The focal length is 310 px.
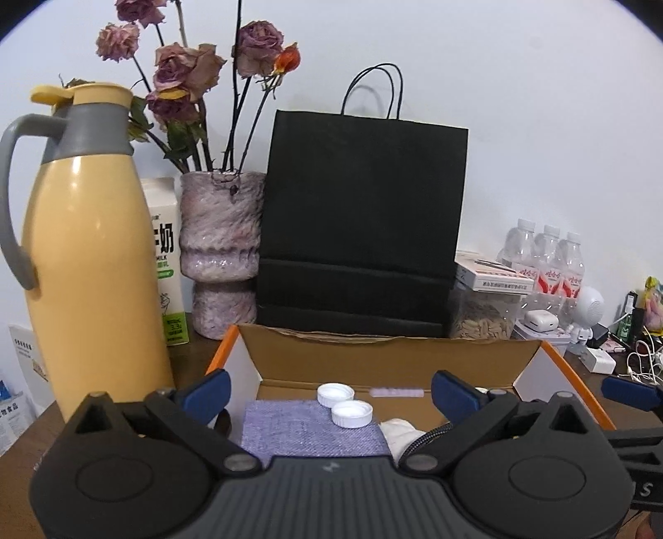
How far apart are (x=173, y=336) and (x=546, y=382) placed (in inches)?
18.52

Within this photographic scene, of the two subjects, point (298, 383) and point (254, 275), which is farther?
point (254, 275)

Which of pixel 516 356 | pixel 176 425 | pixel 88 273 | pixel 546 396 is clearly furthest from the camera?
pixel 516 356

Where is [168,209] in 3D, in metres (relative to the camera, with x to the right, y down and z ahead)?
(-0.207, -0.114, 0.339)

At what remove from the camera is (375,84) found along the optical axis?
15.66 inches

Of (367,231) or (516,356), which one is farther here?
(367,231)

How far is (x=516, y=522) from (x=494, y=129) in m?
0.55

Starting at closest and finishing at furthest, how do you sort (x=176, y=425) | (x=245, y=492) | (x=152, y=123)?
(x=245, y=492) < (x=176, y=425) < (x=152, y=123)

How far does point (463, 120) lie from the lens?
408mm

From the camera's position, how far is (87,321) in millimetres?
177

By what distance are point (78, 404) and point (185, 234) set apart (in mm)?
255

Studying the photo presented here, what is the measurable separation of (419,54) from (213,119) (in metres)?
0.35

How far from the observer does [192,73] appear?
0.23 meters

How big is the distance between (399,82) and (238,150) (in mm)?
279

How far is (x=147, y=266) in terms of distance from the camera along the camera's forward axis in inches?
8.91

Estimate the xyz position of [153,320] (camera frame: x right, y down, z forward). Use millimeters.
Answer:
(-158, 19, 240)

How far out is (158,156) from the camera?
0.40m

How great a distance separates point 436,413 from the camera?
27.4 centimetres

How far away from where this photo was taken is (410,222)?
36.4cm

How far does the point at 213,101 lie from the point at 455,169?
387mm

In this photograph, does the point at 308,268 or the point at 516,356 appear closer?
the point at 516,356

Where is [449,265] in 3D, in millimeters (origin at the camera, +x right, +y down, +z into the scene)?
(151, -43, 372)

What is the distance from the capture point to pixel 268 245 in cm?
38.6
